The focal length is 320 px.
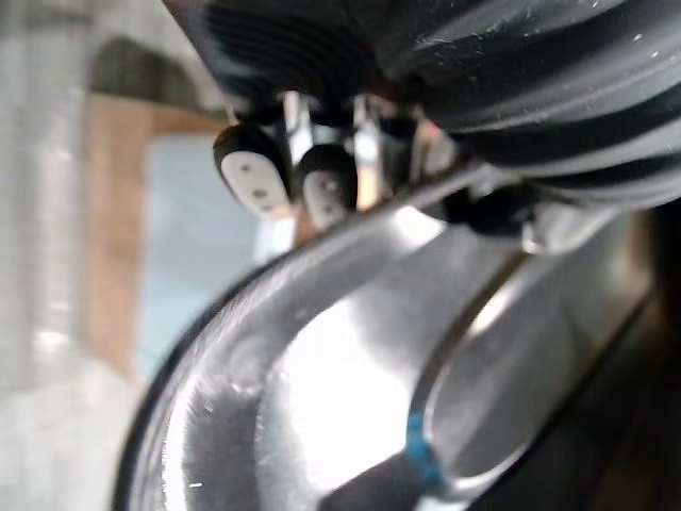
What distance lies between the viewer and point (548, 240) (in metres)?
0.080

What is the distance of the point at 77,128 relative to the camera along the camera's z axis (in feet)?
1.863

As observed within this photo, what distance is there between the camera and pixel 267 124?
0.084m

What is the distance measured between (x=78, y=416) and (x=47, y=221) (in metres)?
0.455

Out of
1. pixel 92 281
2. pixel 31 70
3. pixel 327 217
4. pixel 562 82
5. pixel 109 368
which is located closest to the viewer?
pixel 562 82

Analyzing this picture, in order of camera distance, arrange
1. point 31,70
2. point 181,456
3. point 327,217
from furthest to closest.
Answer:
point 31,70 > point 327,217 > point 181,456

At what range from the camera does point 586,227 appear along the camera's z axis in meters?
0.077

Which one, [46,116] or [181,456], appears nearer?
[181,456]

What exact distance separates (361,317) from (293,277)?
0.124 feet

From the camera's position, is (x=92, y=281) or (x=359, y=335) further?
(x=92, y=281)

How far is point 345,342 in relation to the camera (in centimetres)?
9.9

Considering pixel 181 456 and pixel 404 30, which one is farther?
pixel 181 456

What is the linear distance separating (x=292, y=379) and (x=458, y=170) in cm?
6.7

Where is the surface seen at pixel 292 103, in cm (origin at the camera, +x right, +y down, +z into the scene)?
(-1.5, -4.1, 8.3)

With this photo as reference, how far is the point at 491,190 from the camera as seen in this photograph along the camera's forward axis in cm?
8.2

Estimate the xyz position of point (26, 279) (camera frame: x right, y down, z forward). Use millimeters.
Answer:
(-578, 27, 569)

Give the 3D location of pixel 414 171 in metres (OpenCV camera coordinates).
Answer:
(0.018, -0.026, 0.090)

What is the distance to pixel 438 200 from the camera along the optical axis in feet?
0.259

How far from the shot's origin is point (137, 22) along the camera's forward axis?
1.949 ft

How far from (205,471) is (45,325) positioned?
2.563 ft

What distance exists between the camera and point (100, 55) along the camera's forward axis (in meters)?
0.562

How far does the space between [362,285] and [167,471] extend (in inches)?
2.30

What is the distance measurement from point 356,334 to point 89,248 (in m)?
0.733
